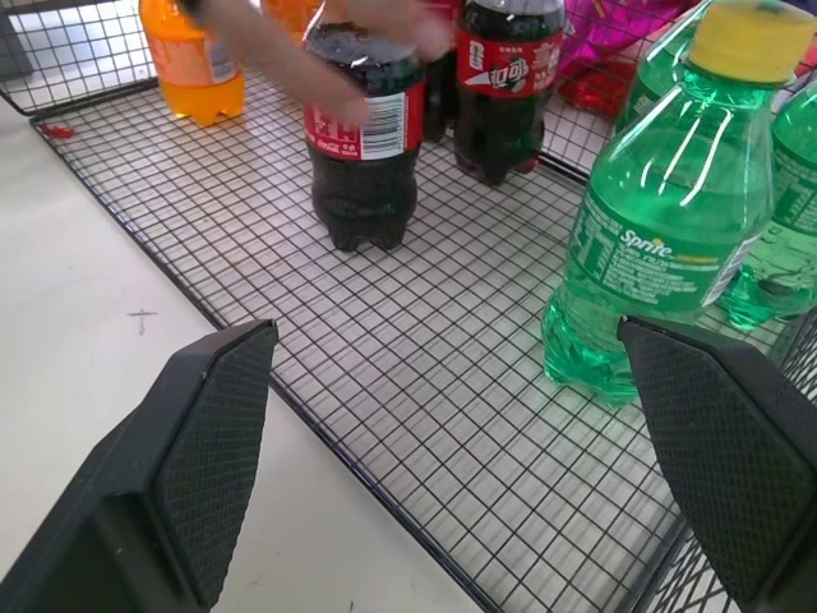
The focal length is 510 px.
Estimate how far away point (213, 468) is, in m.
0.070
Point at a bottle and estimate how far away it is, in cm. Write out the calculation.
Pixel: (677, 204)
Endpoints: (607, 148), (752, 244)
Size in the image = sqrt((752 - 607)^2 + (244 - 148)^2) = 174 px
True size: about 5.8 cm
Distance from the camera = focal length * true size / size in the image = 510 * 5.8 / 174 = 17.0 cm
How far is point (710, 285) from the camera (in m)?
0.182
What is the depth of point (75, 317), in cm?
25.4
